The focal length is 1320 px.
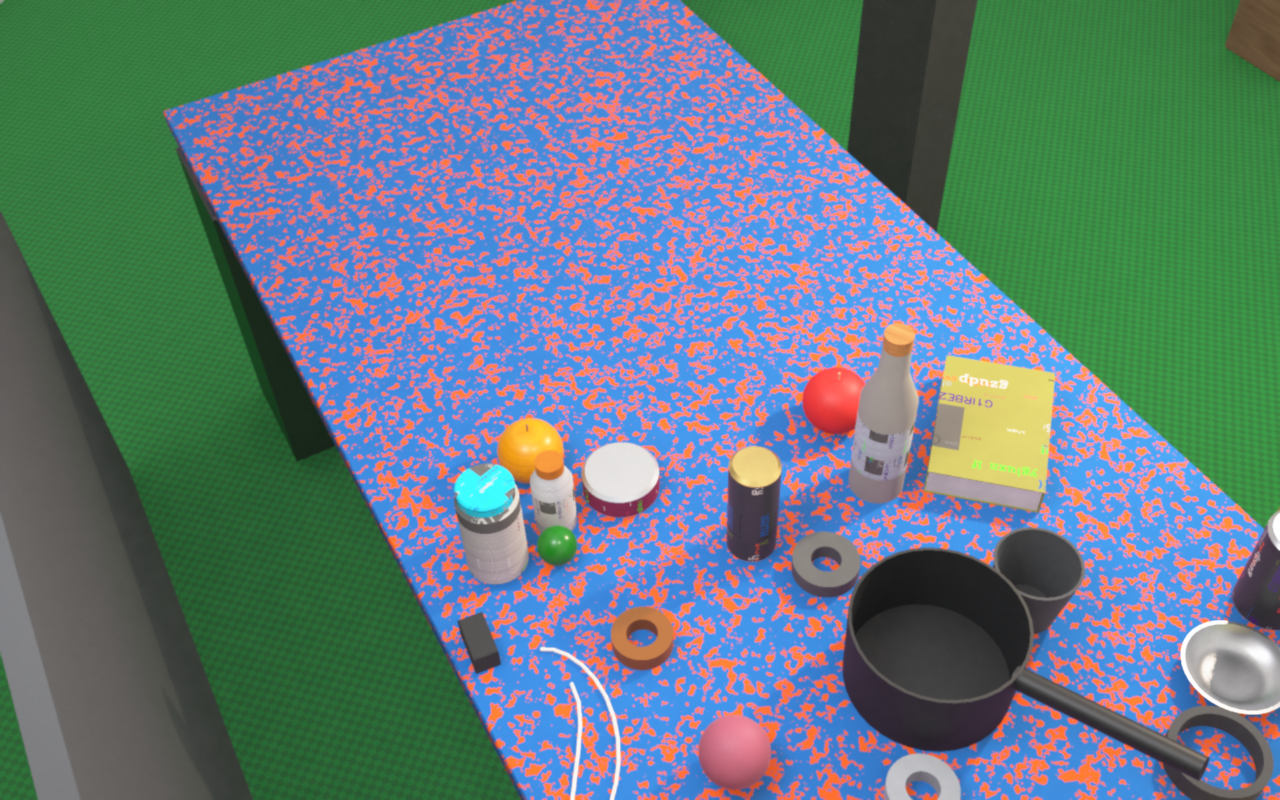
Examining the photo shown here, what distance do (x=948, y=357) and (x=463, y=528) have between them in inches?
23.83

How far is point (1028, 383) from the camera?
1.51 metres

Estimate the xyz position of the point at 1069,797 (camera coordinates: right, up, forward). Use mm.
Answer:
(393, -364, 1207)

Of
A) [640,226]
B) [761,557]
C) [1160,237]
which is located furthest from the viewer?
[1160,237]

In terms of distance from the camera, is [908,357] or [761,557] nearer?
[908,357]

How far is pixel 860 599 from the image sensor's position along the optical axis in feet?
4.21

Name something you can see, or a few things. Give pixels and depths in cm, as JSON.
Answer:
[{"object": "bowl", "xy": [1233, 666], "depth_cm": 128.8}, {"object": "book", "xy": [992, 434], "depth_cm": 145.7}]

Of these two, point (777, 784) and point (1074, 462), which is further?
point (1074, 462)

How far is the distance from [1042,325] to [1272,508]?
550mm

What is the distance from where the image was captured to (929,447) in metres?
1.49

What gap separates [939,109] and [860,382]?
110.8 cm

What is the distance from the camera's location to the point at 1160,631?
1.32 metres

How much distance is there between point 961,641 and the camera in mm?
1316

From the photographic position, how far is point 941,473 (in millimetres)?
1422

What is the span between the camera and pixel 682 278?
1696 mm

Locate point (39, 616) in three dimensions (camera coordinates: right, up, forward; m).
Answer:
(-0.375, -0.135, 0.823)

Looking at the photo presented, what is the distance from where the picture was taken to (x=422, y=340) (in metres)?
1.63

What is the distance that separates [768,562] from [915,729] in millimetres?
250
